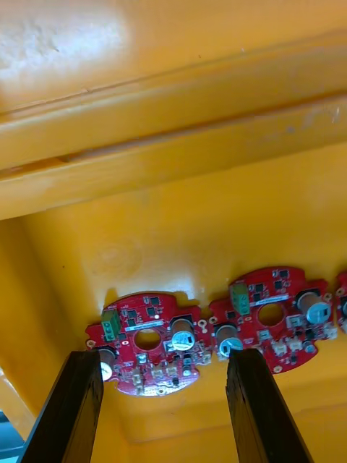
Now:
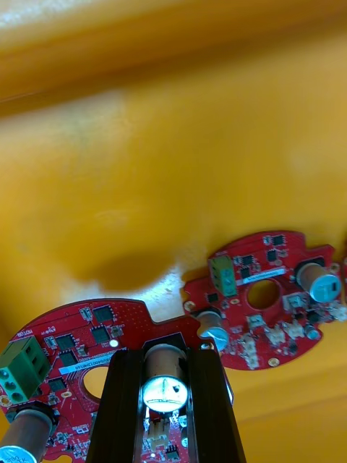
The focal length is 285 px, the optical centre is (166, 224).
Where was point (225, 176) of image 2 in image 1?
[245, 226]
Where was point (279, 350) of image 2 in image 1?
[282, 359]
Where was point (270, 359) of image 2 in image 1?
[274, 366]
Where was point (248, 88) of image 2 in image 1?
[264, 168]
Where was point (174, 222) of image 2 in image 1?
[205, 257]
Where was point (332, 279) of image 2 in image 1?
[324, 306]
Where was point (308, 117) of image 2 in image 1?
[308, 187]
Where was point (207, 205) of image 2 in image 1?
[230, 246]
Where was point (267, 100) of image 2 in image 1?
[278, 176]
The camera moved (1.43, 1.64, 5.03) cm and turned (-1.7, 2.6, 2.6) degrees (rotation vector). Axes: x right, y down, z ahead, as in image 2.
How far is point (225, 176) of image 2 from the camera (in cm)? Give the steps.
In image 1: (245, 226)
Lens distortion: small
With the camera's turn undone = (245, 226) rotated by (1.7, -2.6, -2.6) degrees = (231, 214)
Shift in y = 214 - 176 = 38 px
Pixels from centre = 214 - 224 = -10 px
Depth = (focal length * move down - pixels from centre * move ahead) / shift = (285 * 1.64 - (-10) * 5.03) / 38 = (467.4 - (-50.3)) / 38 = 517.7 / 38 = 13.6 cm
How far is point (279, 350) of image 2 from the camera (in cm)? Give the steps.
In image 1: (282, 359)
Lens distortion: small
With the camera's turn undone = (282, 359) rotated by (1.7, -2.6, -2.6) degrees = (271, 342)
Shift in x = 271 - 279 = -8 px, too small to triangulate
Estimated depth: about 17.2 cm
